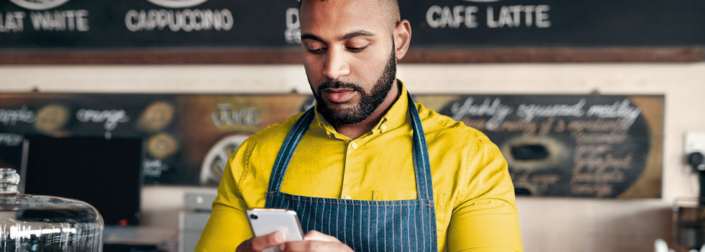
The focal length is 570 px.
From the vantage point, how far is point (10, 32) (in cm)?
318

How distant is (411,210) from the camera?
115cm

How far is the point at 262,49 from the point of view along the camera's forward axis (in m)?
3.01

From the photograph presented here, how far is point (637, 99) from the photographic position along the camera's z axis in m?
2.77

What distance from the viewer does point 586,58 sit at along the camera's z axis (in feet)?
9.12

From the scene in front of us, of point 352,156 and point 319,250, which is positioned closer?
point 319,250

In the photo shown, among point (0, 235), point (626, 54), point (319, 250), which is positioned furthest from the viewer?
point (626, 54)

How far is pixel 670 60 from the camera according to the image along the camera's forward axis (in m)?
2.73

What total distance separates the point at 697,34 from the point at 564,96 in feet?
2.19

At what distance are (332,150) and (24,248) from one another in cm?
67

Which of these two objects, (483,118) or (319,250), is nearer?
(319,250)

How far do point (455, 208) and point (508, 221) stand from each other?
11 centimetres

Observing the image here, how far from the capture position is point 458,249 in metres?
1.10

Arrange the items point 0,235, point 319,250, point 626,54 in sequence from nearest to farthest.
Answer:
point 319,250
point 0,235
point 626,54

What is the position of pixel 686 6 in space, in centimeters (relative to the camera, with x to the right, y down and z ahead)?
(160, -57, 271)

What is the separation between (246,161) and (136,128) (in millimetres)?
2067

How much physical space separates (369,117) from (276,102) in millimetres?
1854

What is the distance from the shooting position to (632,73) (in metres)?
2.79

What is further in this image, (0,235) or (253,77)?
(253,77)

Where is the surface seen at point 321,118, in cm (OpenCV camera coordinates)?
(-7, -2, 128)

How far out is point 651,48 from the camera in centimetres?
273

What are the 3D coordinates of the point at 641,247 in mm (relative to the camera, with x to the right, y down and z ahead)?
(1431, 601, 2807)

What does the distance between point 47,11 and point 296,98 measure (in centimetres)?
149
